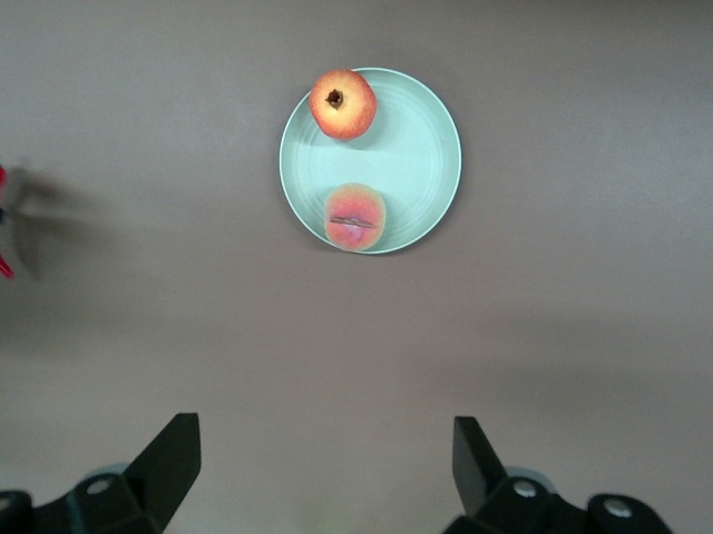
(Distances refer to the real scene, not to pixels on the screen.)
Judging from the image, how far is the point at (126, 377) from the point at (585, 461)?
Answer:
67.2 cm.
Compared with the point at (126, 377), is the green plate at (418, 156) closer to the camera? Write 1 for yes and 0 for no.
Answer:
1
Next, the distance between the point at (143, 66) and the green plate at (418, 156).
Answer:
37.9 cm.
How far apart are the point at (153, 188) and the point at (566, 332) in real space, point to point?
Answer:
59.1 cm.
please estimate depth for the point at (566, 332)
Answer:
57.1 cm.
